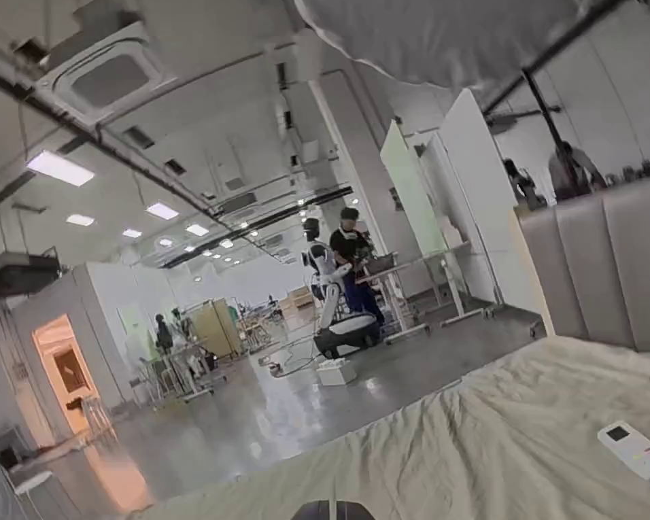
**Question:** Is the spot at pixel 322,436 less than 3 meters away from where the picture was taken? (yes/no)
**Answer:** yes

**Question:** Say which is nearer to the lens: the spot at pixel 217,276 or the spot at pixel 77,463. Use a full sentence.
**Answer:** Between the spot at pixel 217,276 and the spot at pixel 77,463, the one closer to the camera is the spot at pixel 77,463.

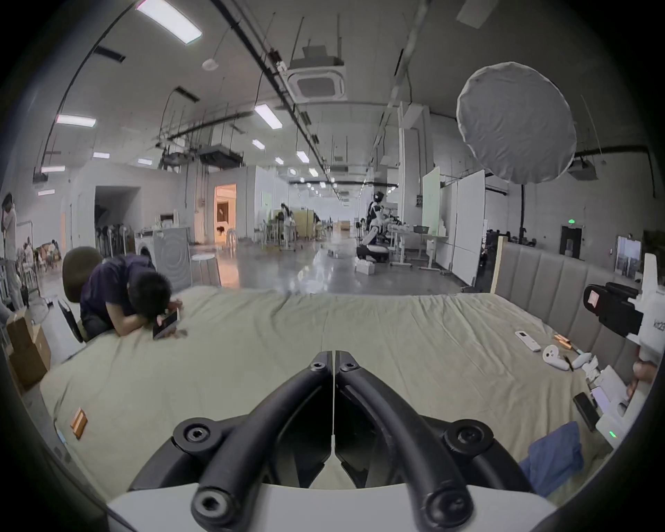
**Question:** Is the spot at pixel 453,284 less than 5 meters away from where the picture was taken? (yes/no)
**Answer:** yes

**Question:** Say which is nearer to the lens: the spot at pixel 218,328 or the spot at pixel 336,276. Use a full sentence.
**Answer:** Between the spot at pixel 218,328 and the spot at pixel 336,276, the one closer to the camera is the spot at pixel 218,328.

